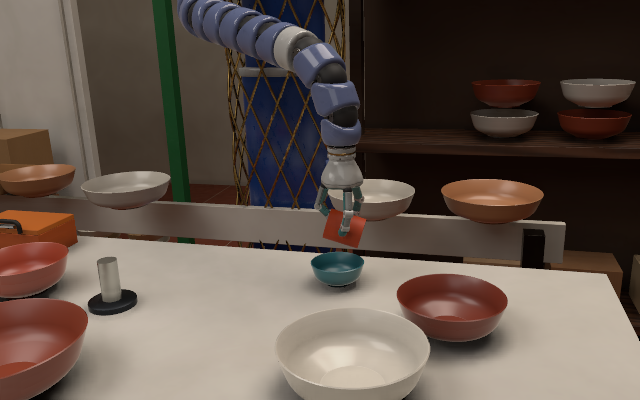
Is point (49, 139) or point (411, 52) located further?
point (49, 139)

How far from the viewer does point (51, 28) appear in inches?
113.47

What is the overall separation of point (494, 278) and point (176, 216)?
1.256 meters

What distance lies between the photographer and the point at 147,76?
16.944 feet

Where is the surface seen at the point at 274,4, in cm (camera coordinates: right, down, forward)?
(-14.9, -64.1, 188.5)

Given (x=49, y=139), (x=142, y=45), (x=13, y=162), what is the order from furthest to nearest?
(x=142, y=45) → (x=49, y=139) → (x=13, y=162)

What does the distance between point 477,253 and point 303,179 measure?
0.629 metres

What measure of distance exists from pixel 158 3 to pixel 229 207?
4.438ft

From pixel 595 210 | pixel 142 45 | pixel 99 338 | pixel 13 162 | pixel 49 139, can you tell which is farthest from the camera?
pixel 142 45

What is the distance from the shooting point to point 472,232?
6.094 feet

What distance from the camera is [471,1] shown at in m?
2.387

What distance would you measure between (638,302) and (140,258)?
1920 millimetres

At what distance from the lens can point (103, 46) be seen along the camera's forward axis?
5.196 metres

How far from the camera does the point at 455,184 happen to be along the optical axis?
1796 millimetres

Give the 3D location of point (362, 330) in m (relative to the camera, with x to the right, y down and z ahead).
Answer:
(0.074, 0.227, 1.000)

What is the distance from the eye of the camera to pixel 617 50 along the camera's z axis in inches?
90.44

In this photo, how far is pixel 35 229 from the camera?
4.801ft

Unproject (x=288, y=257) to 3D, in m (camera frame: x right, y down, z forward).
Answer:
(-0.080, 0.145, 1.453)

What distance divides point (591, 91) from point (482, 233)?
0.717 meters

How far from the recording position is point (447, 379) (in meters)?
0.930

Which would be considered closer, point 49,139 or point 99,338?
point 99,338

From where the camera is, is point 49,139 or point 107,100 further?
point 107,100

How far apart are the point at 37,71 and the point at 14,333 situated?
2317mm
